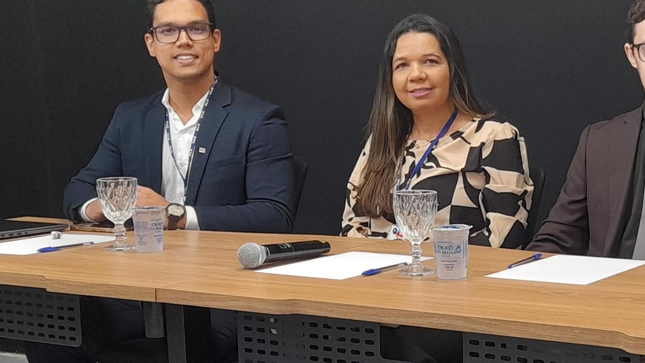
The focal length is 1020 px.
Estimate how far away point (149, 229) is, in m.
2.447
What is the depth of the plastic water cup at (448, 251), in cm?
195.5
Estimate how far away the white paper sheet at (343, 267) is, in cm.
215.4
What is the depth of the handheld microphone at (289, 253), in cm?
220.3
